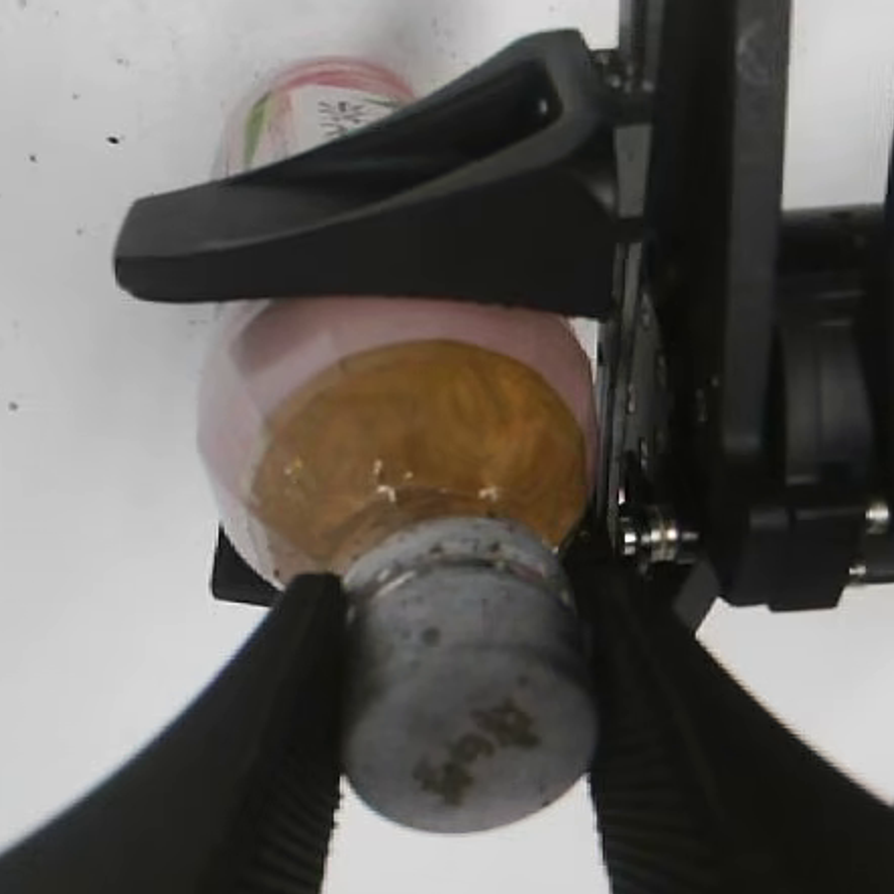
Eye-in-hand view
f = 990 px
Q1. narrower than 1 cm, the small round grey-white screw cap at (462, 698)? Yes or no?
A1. no

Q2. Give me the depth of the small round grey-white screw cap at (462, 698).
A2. ~10.2 cm

